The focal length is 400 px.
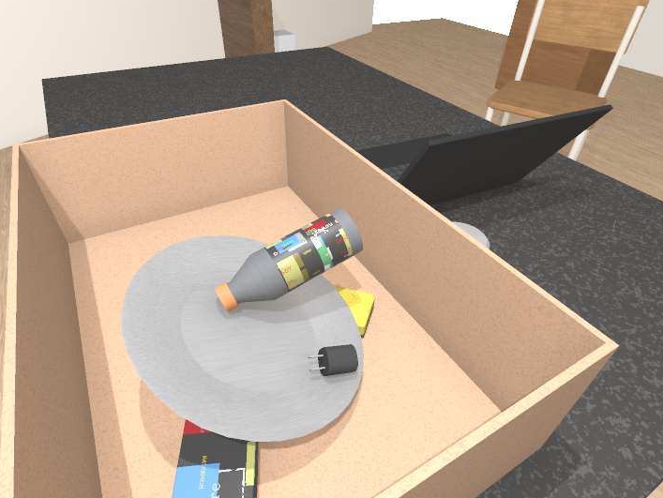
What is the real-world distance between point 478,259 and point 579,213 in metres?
0.485

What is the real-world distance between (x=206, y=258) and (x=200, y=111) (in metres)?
0.763

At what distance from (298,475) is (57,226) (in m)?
0.510

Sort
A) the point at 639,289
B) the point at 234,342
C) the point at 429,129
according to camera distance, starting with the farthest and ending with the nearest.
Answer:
the point at 429,129 > the point at 639,289 > the point at 234,342

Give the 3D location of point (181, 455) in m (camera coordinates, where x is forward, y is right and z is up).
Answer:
(0.370, -0.138, -0.190)

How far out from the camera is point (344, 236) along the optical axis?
44.5cm

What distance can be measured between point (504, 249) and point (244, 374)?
0.476m

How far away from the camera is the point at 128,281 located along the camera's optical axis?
0.585 metres

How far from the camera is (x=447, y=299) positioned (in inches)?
18.29

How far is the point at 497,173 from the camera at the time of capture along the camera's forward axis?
740mm

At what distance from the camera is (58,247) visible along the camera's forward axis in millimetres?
566

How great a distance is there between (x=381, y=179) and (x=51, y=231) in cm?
45.2

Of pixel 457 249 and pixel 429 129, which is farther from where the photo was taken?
pixel 429 129

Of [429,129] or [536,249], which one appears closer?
[536,249]

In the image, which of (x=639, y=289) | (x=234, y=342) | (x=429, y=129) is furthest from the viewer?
(x=429, y=129)

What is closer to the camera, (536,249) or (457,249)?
(457,249)

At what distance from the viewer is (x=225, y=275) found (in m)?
0.483

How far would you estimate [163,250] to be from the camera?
448mm

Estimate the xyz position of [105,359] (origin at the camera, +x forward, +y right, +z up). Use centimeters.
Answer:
(48.2, -26.9, -13.2)

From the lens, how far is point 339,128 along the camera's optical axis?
1.034 m

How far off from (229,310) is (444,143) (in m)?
0.340

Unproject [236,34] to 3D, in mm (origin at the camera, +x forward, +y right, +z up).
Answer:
(2312, -538, 1220)

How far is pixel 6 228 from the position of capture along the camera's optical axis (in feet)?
5.696
